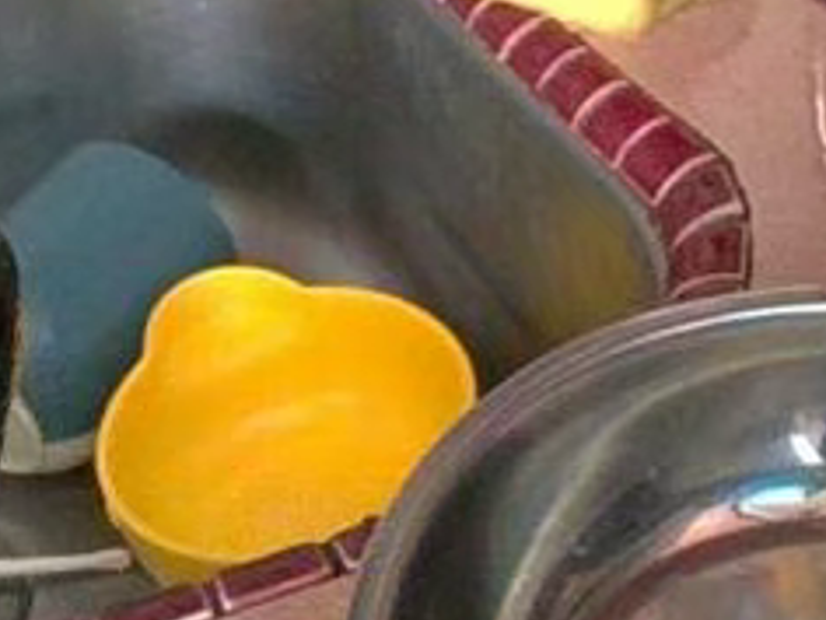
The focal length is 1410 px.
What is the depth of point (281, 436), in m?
0.44
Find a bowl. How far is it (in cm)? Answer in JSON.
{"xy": [281, 408], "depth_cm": 44.7}
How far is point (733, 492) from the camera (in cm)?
22.4
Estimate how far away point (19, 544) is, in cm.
45.9
